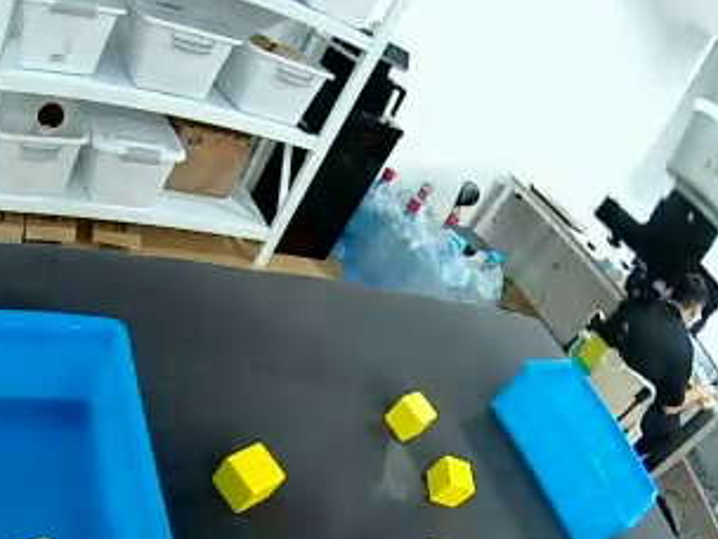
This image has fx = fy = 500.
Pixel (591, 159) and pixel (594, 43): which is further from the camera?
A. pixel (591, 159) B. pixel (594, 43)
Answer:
A
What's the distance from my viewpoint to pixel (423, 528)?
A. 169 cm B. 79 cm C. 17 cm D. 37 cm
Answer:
D
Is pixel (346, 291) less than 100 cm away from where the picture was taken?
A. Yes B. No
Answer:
A
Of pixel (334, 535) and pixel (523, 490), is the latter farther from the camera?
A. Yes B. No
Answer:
A
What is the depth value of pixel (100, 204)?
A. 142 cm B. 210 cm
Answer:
A
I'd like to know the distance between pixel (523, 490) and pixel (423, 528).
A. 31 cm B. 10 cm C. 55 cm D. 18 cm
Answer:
D
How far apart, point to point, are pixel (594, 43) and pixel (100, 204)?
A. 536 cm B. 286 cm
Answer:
B
